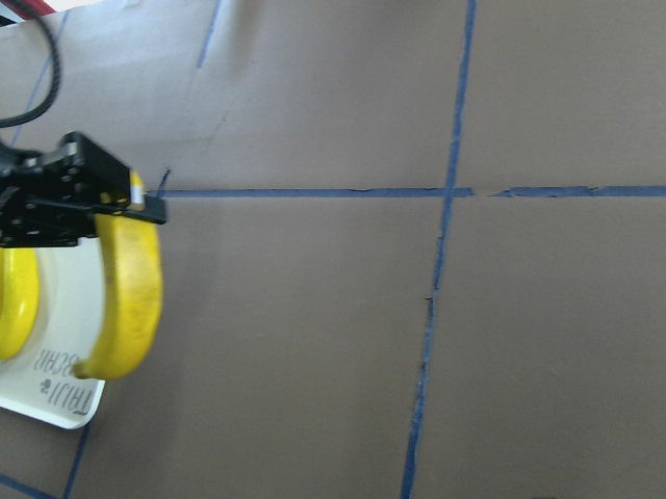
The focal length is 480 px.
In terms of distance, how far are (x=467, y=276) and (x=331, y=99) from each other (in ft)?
0.931

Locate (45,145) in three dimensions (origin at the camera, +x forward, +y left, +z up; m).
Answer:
(0.827, 0.498, 0.178)

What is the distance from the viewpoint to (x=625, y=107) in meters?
0.444

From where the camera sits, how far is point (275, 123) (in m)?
0.620

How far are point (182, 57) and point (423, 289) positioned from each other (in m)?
0.541

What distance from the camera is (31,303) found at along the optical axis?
0.671 metres

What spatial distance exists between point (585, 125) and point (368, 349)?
0.975ft

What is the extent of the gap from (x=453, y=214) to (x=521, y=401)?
18.4cm

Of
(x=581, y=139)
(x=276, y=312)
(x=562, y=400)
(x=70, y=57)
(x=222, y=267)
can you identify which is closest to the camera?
(x=562, y=400)

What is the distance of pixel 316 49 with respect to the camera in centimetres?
63.2

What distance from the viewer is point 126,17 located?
0.853 m

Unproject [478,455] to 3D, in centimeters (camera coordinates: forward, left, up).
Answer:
(40.2, -12.0, -17.4)

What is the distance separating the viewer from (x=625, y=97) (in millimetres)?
448

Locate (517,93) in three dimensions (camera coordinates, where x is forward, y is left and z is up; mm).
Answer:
(494, -188, 159)

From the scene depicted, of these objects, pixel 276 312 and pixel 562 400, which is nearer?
pixel 562 400

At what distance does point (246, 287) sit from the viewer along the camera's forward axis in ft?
1.821

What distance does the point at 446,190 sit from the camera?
491mm

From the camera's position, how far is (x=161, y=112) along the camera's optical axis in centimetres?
72.3

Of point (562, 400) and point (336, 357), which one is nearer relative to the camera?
point (562, 400)

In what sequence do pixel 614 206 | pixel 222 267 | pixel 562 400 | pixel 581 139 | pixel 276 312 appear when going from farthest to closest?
pixel 222 267 > pixel 276 312 > pixel 581 139 > pixel 614 206 > pixel 562 400

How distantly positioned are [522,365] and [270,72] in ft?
1.595

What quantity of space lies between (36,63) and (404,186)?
2.723ft
